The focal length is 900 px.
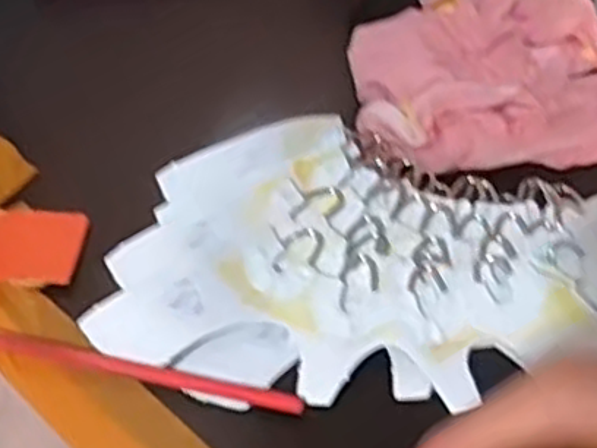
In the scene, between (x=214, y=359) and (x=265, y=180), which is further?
(x=265, y=180)

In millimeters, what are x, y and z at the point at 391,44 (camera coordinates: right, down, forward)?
(51, -99, 500)

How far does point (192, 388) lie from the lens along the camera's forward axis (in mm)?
395

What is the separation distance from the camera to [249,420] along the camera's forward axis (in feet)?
1.271

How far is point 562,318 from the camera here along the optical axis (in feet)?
1.284

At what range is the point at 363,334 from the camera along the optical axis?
0.402m

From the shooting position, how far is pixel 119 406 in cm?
39.1

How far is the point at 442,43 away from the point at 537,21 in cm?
5.9

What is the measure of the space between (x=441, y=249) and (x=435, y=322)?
40 millimetres

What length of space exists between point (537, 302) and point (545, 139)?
4.53 inches

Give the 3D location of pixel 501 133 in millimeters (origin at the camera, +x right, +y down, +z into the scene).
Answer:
(108, -48, 481)

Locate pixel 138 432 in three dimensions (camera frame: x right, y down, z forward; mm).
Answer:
(-68, 89, 382)

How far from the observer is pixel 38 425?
386 millimetres

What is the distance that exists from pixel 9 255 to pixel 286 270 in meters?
0.141

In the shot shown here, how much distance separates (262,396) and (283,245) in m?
0.076

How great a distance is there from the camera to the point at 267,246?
1.397 feet

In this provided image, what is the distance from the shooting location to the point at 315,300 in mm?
412

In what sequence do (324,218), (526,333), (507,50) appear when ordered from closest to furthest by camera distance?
(526,333)
(324,218)
(507,50)

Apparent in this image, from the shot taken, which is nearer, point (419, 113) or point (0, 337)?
point (0, 337)

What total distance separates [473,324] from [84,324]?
0.579ft

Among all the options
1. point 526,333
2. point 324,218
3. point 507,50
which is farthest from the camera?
point 507,50

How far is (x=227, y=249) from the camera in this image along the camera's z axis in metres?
0.425
